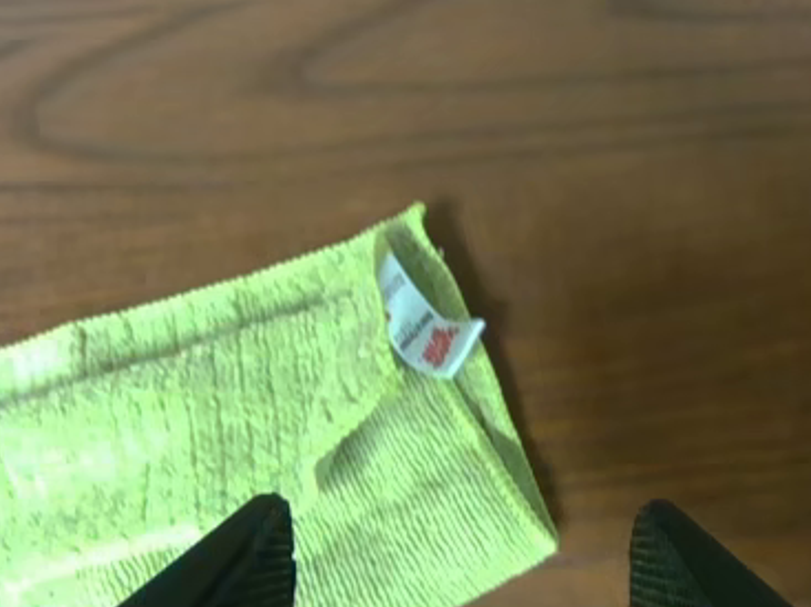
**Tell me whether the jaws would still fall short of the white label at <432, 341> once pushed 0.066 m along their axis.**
yes

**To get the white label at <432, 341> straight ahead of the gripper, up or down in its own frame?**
down

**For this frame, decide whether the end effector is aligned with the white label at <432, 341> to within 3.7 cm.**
yes

